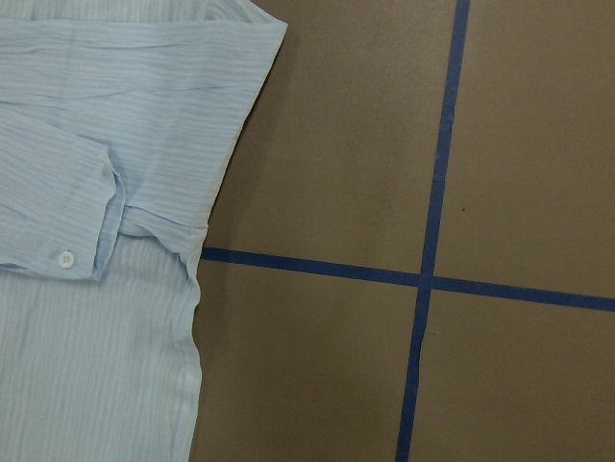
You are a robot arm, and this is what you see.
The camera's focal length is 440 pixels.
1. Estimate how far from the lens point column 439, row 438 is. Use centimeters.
Somewhere near 32.4 cm.
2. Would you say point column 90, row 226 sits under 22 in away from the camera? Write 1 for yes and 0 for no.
1
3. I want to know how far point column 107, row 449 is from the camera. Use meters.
0.332 m or so.
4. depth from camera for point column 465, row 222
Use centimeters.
It's roughly 32.7 cm from the lens.
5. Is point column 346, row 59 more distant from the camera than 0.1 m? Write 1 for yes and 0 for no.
1
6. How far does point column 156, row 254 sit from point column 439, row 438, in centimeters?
It's about 24.8 cm.
